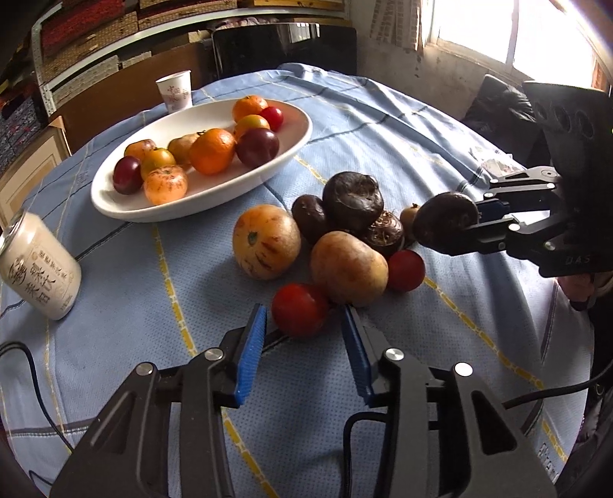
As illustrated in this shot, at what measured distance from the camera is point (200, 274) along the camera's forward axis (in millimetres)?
154

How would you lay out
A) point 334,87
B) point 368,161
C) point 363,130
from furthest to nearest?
point 334,87 → point 363,130 → point 368,161

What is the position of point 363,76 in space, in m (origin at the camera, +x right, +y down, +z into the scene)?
(0.438, -1.287, 1.329)

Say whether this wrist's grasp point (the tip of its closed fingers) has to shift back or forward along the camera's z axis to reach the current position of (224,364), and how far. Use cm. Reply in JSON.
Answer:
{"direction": "back", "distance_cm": 5.7}

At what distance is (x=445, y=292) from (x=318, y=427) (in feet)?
0.398

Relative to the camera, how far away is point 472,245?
0.118 meters

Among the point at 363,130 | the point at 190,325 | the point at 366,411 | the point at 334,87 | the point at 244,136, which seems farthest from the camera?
the point at 334,87

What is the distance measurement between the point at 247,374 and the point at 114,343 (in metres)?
0.121

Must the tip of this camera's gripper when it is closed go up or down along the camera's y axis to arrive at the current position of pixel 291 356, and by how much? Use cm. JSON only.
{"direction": "down", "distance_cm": 2.3}

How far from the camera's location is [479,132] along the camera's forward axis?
0.825 m

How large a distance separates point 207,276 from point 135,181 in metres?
0.135

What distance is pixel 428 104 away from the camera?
3.725 feet

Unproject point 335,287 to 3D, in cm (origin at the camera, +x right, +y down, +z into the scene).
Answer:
(1.6, 1.8, 11.8)

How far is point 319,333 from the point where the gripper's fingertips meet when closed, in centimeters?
1.5

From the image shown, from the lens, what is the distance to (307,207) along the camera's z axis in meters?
0.146

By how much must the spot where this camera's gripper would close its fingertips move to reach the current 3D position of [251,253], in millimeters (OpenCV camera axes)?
(-30, -34, 4)

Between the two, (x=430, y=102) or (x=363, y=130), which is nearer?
(x=363, y=130)

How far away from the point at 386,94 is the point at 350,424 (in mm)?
515

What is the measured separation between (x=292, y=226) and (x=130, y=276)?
13.6 centimetres

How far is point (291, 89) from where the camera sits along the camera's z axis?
1.384 ft

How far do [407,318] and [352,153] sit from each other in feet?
0.630

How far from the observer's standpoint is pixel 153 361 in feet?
0.377

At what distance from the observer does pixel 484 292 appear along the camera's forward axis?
14.1 cm

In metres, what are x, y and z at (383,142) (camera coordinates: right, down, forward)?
(0.103, -0.141, 0.267)

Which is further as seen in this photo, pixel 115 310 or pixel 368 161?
pixel 368 161

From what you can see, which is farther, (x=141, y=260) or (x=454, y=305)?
(x=141, y=260)

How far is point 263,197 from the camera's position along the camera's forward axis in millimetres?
198
